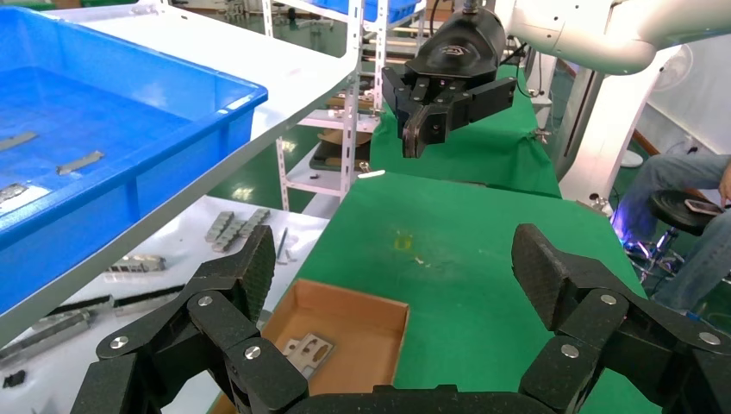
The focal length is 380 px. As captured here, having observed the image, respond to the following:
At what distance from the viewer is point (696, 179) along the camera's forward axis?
5.799ft

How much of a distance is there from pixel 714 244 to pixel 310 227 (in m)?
1.64

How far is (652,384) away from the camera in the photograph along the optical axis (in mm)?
101

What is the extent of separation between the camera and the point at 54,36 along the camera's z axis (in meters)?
0.46

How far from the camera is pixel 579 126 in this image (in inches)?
70.56

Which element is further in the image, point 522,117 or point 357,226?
point 522,117

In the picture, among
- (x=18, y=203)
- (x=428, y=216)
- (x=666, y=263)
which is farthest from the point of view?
(x=666, y=263)

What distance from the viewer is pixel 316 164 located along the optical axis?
6.663 ft

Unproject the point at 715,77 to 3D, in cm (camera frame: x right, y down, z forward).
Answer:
(258.5, -99.7, 276.3)

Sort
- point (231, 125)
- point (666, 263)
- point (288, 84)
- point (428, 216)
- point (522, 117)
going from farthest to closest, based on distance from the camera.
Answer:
point (666, 263), point (522, 117), point (428, 216), point (288, 84), point (231, 125)

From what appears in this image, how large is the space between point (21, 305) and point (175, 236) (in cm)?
72.1

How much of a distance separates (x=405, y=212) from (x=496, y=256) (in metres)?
0.22

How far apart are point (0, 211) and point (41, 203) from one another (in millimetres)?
114

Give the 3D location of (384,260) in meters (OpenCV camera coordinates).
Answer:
(0.035, 0.093, 0.712)

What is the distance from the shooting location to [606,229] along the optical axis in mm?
836

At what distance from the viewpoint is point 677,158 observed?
1804 mm

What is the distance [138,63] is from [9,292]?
1.028 feet

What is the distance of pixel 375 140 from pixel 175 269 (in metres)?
0.90

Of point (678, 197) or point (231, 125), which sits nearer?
point (231, 125)

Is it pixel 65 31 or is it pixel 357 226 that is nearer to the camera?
pixel 65 31

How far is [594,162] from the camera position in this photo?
1.83m

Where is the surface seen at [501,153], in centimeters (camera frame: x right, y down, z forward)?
(50.6, -22.0, 140.5)

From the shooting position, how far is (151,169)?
30.0cm
